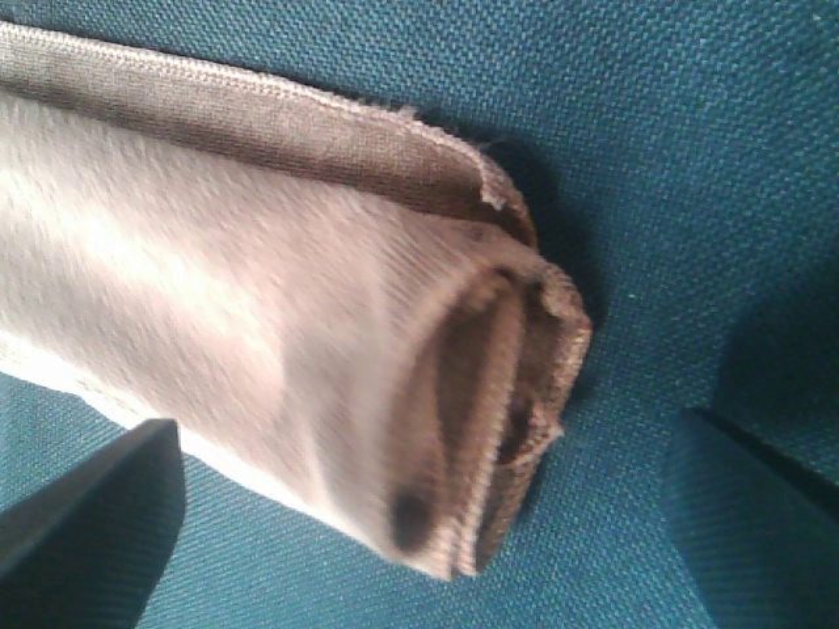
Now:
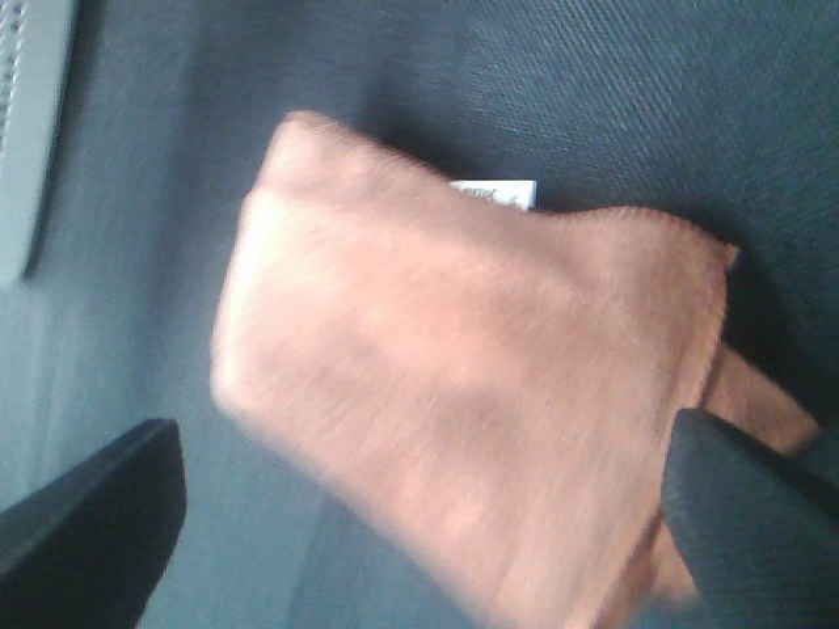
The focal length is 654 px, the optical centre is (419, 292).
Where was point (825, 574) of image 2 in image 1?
on the gripper
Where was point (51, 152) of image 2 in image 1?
out of view
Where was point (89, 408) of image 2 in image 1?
out of view
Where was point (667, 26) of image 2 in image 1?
out of view
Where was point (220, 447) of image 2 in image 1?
out of view
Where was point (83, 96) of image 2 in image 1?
out of view
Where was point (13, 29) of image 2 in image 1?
out of view
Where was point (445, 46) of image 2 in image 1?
out of view
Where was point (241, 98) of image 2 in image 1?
out of view
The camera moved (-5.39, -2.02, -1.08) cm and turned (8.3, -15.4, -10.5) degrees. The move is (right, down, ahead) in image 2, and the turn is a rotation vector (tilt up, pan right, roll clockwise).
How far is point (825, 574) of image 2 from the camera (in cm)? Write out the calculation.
Same point in image 1: it moves with the camera, so can't triangulate
Depth: about 7.8 cm
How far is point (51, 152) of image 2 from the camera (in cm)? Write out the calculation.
Same point in image 1: out of view, so can't triangulate
Depth: about 46.1 cm
